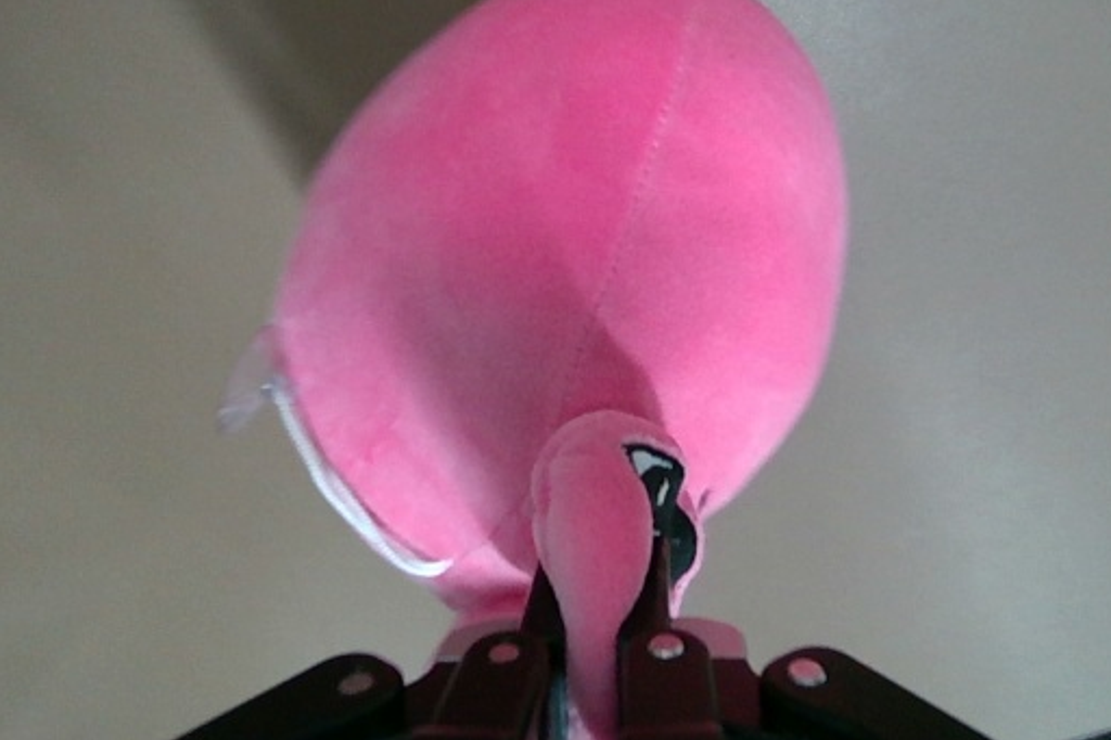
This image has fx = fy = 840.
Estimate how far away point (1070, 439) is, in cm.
46.1
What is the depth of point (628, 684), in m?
0.11
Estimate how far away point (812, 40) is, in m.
0.32
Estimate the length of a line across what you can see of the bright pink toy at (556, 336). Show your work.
True size ≈ 12.9 cm
Edge pixels: (307, 209), (774, 448)
Size in pixels = √((774 − 307)² + (448 − 209)²) = 525 px
